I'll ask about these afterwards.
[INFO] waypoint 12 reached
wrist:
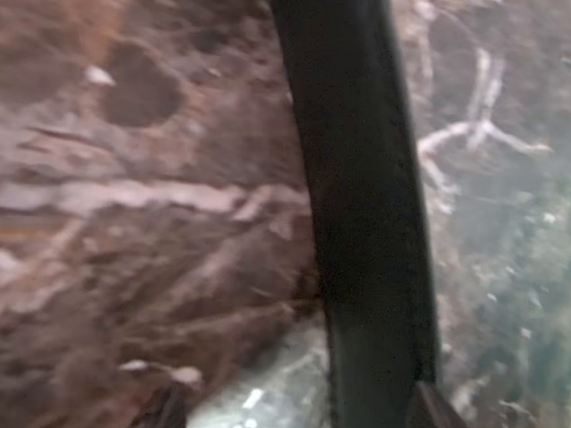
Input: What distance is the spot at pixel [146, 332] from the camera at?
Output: 9.8 cm
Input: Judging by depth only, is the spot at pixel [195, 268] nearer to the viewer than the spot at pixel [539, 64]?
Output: yes
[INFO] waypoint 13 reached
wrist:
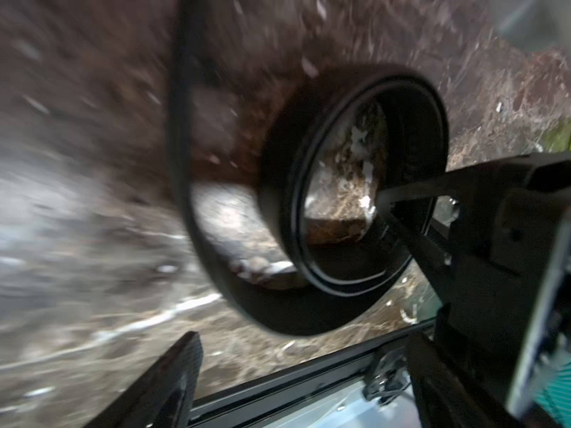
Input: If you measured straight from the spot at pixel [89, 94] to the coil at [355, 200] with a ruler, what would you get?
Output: 13.3 cm
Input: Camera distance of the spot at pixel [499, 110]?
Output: 18.5 cm
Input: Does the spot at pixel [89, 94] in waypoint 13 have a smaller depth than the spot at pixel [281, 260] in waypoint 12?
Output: yes
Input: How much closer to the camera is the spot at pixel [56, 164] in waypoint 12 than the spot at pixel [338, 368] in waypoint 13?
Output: 15.5 cm
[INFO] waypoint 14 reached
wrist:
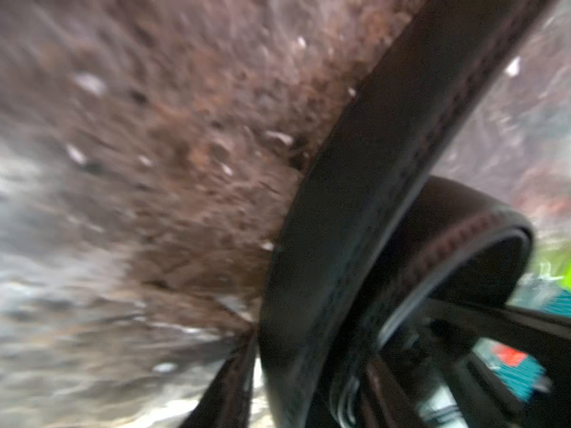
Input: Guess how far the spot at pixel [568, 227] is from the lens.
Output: 23.3 cm
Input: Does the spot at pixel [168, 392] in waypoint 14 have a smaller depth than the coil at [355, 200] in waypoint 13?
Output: yes
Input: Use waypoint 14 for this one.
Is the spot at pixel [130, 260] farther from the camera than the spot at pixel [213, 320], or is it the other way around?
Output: the spot at pixel [213, 320]
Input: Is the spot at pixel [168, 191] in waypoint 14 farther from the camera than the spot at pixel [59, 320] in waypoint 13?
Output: no
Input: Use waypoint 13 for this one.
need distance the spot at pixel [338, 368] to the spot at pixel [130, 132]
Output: 25.1 cm
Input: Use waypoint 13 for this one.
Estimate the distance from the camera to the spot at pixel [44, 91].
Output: 7.6 cm
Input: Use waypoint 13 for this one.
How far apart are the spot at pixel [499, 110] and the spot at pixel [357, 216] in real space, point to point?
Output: 15.4 cm
